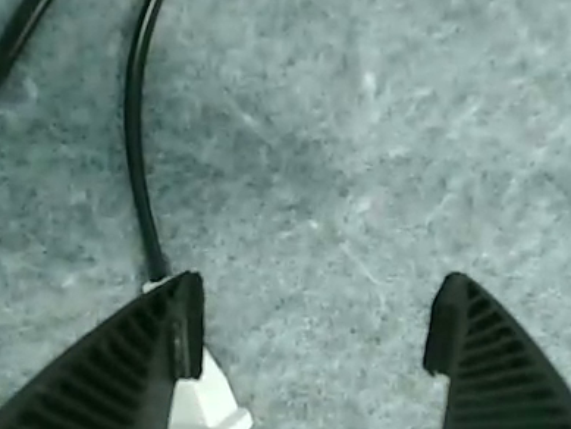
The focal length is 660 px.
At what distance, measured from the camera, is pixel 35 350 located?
6.28 inches

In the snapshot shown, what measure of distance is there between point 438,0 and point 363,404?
3.80 inches

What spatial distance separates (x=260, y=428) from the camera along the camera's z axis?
165 millimetres

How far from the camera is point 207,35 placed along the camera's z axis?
0.486 ft

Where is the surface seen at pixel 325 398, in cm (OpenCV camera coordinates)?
(0.9, 4.4, 16.4)

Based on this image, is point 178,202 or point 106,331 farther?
point 178,202

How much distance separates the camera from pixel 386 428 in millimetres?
165

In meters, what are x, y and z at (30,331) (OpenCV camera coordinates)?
(-0.061, 0.028, 0.159)

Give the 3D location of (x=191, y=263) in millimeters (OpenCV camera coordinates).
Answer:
(-22, 12, 157)

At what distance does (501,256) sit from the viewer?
0.158 m

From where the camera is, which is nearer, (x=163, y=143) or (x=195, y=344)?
(x=195, y=344)

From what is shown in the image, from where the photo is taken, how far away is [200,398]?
5.94 inches

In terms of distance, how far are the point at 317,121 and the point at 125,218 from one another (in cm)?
5.0

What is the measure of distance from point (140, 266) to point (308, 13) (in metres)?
0.071

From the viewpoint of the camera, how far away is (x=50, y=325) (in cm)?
15.8

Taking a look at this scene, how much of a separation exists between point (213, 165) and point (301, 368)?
0.174 ft

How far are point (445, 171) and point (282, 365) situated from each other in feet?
0.197

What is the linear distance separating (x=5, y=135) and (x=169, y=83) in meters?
0.040

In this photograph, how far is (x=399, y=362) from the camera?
16.2 centimetres

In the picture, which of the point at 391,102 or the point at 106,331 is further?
the point at 391,102

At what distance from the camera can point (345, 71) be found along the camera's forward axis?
0.492ft
